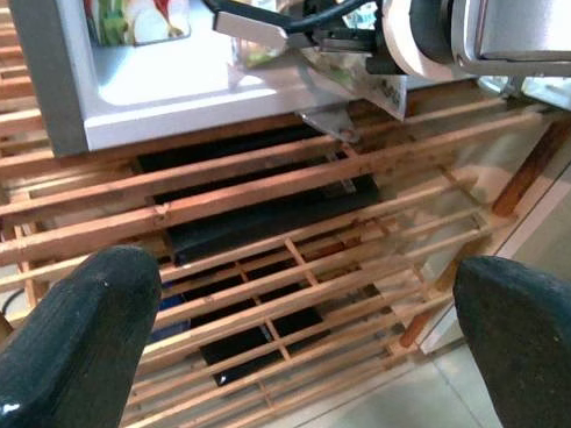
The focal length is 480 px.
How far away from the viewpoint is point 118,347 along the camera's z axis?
0.08 meters

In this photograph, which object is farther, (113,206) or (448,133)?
(448,133)

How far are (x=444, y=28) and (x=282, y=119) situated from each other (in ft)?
0.60

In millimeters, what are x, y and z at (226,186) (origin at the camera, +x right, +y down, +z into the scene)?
(-46, -21, 360)

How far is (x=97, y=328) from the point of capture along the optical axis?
0.223 ft

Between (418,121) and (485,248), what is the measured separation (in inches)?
13.44

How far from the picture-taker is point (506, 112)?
0.44 metres

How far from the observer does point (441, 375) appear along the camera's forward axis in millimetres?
887

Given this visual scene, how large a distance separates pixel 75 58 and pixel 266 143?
16.7 centimetres

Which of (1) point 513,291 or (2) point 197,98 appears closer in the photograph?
(1) point 513,291

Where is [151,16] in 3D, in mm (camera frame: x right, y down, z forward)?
(-96, -141, 331)

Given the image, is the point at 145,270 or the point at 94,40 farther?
the point at 94,40

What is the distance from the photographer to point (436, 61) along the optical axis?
9.11 inches

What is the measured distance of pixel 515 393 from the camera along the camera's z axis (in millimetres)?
81

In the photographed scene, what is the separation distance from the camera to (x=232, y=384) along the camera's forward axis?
76.0 centimetres

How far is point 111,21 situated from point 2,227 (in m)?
0.16

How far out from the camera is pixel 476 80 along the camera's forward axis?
455 mm
